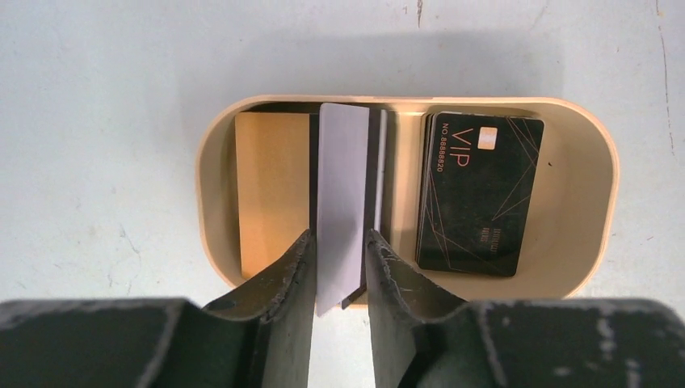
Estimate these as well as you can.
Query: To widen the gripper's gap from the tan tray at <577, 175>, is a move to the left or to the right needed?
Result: Left
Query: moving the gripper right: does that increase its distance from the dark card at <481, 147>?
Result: Nope
